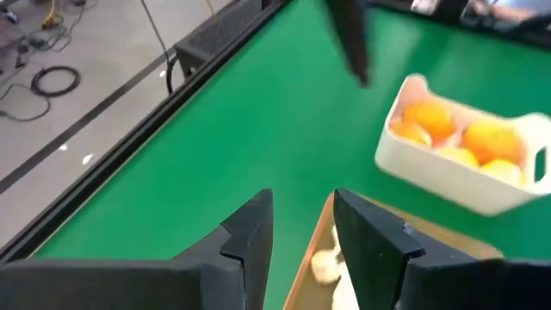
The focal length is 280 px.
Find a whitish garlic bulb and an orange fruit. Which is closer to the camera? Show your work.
Whitish garlic bulb: pixel (324, 263), depth ≈ 31.0 cm
Orange fruit: pixel (427, 113), depth ≈ 40.4 cm
Comparison: 31.0 < 40.4
Answer: whitish garlic bulb
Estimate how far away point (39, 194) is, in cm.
134.1
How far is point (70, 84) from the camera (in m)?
1.789
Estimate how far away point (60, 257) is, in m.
0.336
